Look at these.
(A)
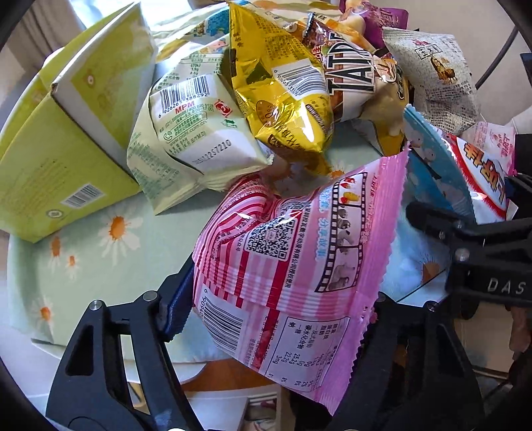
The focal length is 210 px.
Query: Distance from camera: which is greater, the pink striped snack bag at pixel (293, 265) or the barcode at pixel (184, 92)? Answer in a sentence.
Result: Of the pair the pink striped snack bag at pixel (293, 265) and the barcode at pixel (184, 92), the one farther out is the barcode.
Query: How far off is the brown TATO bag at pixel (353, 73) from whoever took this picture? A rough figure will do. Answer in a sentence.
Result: Looking through the camera, the brown TATO bag at pixel (353, 73) is about 108 millimeters away.
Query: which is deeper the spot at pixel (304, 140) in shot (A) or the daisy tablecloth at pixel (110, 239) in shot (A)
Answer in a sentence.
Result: Checking the spot at pixel (304, 140) in shot (A) against the daisy tablecloth at pixel (110, 239) in shot (A), the farther from the camera turns out to be the daisy tablecloth at pixel (110, 239) in shot (A).
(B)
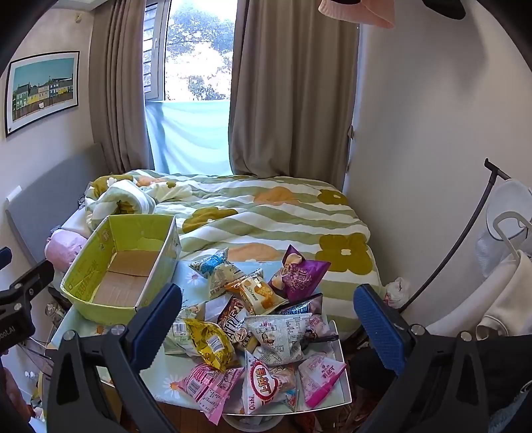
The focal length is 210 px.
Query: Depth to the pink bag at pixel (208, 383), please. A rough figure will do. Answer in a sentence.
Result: The pink bag at pixel (208, 383) has a depth from the camera of 248 millimeters.
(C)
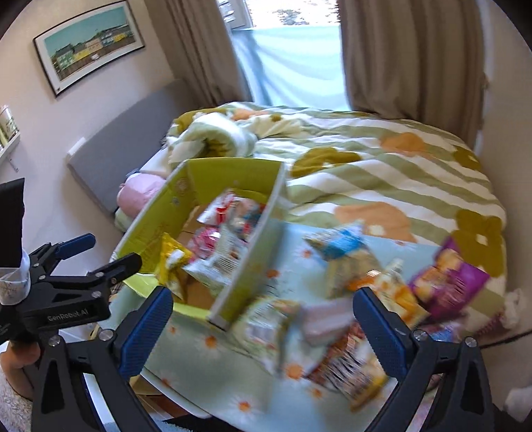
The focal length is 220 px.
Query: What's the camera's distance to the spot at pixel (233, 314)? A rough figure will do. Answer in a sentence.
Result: Along the camera's viewing axis, the spot at pixel (233, 314) is 272 millimeters out.
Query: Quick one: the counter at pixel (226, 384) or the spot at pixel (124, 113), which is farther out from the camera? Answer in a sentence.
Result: Of the two, the spot at pixel (124, 113) and the counter at pixel (226, 384), the farther is the spot at pixel (124, 113).
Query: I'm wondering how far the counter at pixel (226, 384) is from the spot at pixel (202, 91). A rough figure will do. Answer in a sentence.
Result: The distance from the spot at pixel (202, 91) to the counter at pixel (226, 384) is 1722 millimeters.
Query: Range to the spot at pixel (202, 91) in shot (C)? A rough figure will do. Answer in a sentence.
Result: Along the camera's viewing axis, the spot at pixel (202, 91) in shot (C) is 1391 millimeters out.
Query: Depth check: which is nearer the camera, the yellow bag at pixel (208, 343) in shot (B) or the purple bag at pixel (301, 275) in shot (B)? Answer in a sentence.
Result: Of the yellow bag at pixel (208, 343) in shot (B) and the purple bag at pixel (301, 275) in shot (B), the one in front from the camera's view is the yellow bag.
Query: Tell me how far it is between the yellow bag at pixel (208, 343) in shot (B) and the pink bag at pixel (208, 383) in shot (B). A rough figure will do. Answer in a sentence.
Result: The distance of the yellow bag at pixel (208, 343) in shot (B) from the pink bag at pixel (208, 383) in shot (B) is about 74 millimeters.
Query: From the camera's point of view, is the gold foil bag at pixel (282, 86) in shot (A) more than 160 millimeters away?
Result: no
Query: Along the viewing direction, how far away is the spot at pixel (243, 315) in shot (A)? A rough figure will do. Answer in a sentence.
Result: The range from the camera to the spot at pixel (243, 315) in shot (A) is 70 millimeters.
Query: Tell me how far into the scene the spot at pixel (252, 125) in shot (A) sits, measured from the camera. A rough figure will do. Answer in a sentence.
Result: Seen from the camera, the spot at pixel (252, 125) in shot (A) lies at a depth of 104 millimeters.
